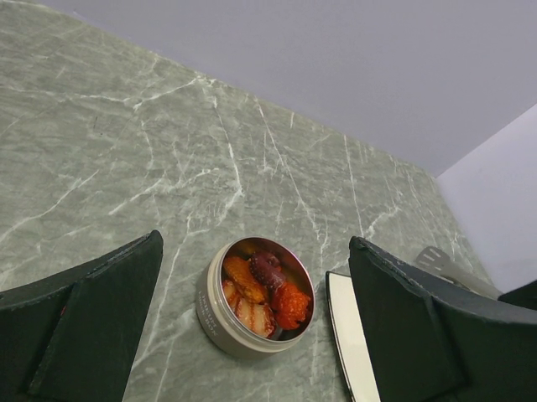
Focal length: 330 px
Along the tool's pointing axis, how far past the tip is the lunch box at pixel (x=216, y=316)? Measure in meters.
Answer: 0.023 m.
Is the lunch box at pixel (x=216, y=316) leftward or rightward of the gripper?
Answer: Left.
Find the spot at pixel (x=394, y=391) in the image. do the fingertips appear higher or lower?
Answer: Higher.
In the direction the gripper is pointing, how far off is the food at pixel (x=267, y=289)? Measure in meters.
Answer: 0.057 m.
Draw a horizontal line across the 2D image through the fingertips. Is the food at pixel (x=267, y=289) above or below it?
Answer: Below.
